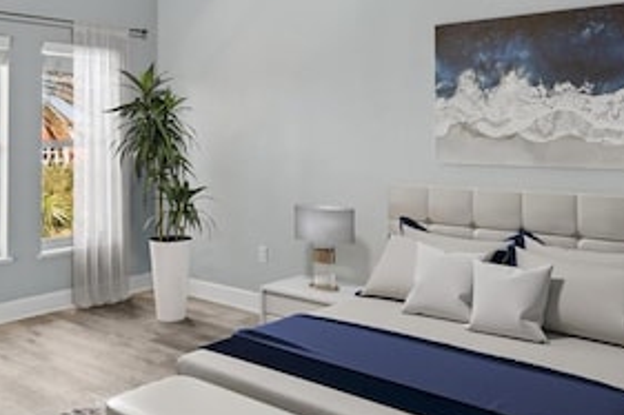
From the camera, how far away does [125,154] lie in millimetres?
5841

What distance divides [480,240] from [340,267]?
1.29m

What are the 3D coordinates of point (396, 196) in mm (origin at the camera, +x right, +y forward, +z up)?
(560, 4538, 89)

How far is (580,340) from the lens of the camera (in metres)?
3.30

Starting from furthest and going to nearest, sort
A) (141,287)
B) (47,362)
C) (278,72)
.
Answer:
(141,287) > (278,72) > (47,362)

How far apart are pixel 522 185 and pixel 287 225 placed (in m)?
1.96

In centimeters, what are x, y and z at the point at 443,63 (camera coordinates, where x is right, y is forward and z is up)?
(85, 432, 95)

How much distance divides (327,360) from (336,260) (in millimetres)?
2084

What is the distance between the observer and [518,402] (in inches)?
101

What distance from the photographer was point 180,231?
5.78m

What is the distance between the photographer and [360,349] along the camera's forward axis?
312 centimetres

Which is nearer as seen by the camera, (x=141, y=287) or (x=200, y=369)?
(x=200, y=369)

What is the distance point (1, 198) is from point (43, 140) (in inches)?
22.5

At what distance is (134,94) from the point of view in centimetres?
597

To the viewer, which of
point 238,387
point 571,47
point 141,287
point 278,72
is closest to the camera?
point 238,387

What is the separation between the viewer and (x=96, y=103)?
5.66 meters

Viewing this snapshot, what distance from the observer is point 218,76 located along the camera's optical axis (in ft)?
18.8

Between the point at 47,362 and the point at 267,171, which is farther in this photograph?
the point at 267,171

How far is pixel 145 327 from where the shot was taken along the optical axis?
17.3ft

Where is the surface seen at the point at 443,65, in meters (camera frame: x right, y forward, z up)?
(0.85, 4.32, 0.93)

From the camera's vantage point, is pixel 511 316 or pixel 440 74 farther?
pixel 440 74

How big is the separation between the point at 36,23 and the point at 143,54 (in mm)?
1058

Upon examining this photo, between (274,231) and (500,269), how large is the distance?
2374 mm
